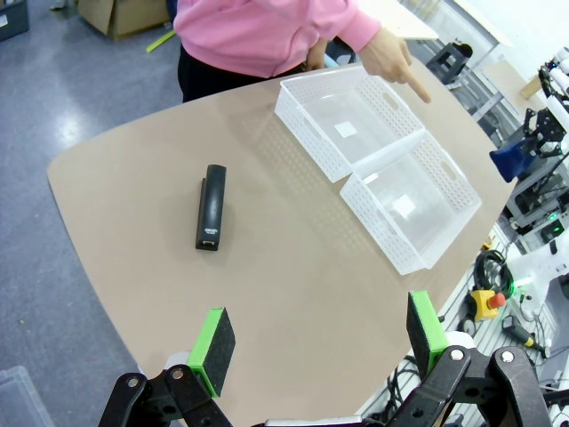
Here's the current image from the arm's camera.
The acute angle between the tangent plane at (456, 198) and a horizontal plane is 83°.
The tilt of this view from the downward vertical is 34°.
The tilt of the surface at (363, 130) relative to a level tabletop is 1°.
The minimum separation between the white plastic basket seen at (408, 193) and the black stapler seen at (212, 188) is 18.7 centimeters.
